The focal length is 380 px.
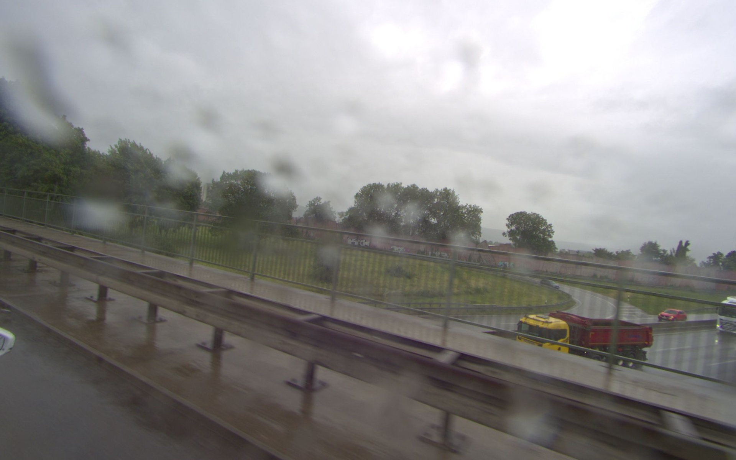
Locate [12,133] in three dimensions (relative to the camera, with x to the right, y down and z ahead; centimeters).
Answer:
(-2871, -822, 3036)

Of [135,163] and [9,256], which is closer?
[9,256]

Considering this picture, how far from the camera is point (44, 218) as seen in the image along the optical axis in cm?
1491

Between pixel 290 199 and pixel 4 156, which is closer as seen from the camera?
pixel 4 156

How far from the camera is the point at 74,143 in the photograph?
3183 cm

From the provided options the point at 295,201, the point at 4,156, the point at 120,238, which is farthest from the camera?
the point at 295,201

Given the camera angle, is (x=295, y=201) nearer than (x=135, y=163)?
No

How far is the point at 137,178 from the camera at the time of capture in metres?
65.0

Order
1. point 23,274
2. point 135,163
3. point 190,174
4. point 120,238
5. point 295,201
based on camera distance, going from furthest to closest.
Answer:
1. point 295,201
2. point 190,174
3. point 135,163
4. point 120,238
5. point 23,274

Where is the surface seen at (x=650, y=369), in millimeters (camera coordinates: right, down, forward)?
(20172, 8957, 27180)

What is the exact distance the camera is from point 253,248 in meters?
8.85

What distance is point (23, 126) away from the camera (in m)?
31.6

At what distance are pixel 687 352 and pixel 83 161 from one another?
4433 centimetres

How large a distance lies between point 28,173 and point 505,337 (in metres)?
38.0

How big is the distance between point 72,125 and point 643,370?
1952 inches

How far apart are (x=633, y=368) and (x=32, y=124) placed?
50.4 metres

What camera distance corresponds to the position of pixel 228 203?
69557 millimetres

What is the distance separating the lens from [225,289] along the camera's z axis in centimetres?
715

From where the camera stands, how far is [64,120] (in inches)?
1314

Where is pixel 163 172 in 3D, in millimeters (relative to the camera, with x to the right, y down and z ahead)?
(-35280, -11122, 64705)

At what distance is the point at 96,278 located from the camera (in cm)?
495

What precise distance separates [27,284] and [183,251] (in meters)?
4.17

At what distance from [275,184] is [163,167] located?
18.9m
